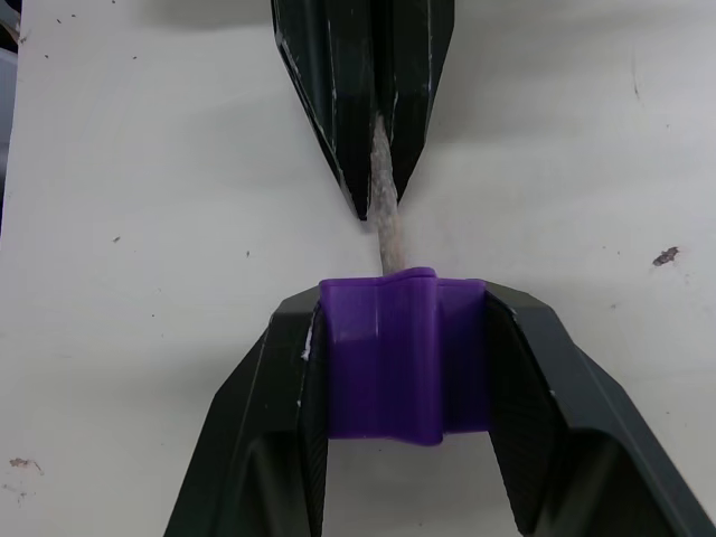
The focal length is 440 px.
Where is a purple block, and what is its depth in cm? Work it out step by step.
Location: (406, 352)
Edge pixels: (401, 272), (405, 440)
Span in pixels = √((405 - 401)² + (440 - 272)²) = 168 px
True span ≈ 2.9 cm
Depth = focal length · true span / span in pixels = 440 · 2.9 / 168 = 7.6 cm
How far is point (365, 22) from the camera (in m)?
0.08
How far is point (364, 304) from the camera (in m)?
0.08
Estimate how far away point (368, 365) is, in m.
0.08
